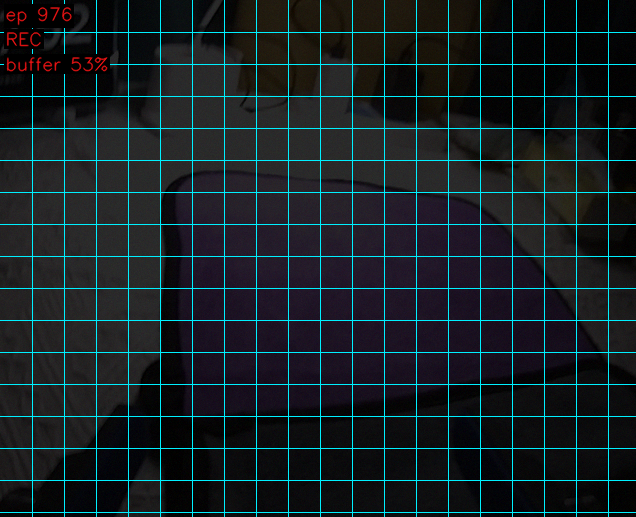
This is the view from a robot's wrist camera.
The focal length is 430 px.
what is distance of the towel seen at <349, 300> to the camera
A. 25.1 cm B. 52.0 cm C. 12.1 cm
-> A
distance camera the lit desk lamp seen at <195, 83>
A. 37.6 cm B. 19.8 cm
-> A
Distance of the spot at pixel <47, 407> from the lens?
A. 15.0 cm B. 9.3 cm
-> A
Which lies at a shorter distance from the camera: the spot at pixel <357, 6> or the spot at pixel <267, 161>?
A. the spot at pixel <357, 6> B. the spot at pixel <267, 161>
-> B
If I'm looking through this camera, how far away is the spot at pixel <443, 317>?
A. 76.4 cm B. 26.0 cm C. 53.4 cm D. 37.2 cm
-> B
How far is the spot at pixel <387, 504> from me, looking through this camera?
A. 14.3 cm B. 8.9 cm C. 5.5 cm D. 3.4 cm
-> A
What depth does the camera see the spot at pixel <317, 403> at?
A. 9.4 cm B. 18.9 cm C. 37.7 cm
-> B
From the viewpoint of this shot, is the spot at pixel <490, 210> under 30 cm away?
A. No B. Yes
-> A
